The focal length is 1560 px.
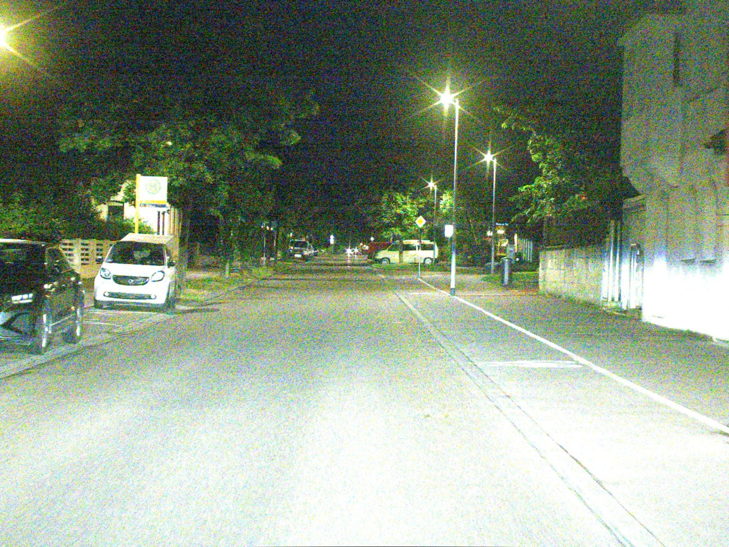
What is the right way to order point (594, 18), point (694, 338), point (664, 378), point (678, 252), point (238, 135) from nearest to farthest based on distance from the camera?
point (664, 378) → point (694, 338) → point (678, 252) → point (238, 135) → point (594, 18)

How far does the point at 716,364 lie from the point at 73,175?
107 feet

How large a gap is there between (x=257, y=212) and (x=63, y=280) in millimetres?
50352

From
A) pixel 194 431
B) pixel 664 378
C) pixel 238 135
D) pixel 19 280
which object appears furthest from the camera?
pixel 238 135

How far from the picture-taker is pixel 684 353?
21571 millimetres

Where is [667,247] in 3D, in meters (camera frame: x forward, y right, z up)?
(29.95, 5.82, 0.50)

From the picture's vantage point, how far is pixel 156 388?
16008 millimetres

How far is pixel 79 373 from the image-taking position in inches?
699

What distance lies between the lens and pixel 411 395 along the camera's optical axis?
51.9ft

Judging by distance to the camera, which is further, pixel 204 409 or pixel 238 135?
pixel 238 135

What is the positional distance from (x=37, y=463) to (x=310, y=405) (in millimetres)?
4519

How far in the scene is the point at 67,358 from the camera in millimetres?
20094

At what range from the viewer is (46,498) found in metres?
9.19

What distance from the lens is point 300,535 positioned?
8.20 meters

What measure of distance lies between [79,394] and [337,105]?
3206 cm

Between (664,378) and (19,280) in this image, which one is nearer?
(664,378)

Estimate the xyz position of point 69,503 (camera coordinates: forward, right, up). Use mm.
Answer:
(9043, -1705, -1321)

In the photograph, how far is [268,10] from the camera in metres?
44.1

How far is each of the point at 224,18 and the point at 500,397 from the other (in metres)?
31.9

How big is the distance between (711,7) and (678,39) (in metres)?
1.20

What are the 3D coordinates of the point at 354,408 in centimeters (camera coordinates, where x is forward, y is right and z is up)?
(1446, -9, -124)

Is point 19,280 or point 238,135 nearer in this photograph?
point 19,280

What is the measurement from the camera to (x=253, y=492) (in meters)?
9.58
